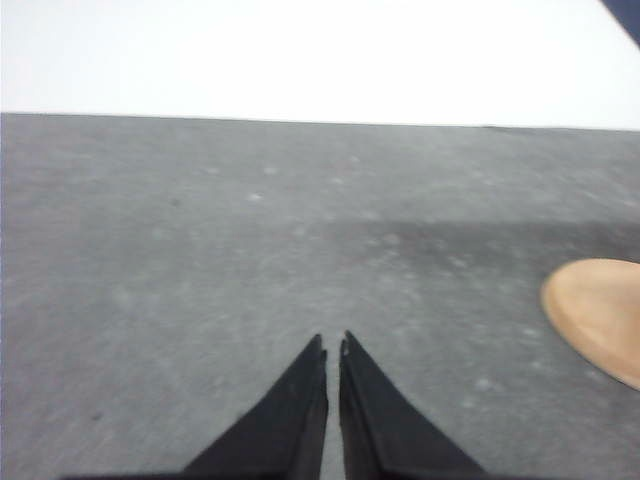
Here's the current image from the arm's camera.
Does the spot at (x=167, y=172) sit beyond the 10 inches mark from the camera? Yes.
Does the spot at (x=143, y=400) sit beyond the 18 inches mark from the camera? No.
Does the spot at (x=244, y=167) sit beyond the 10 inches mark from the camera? Yes.
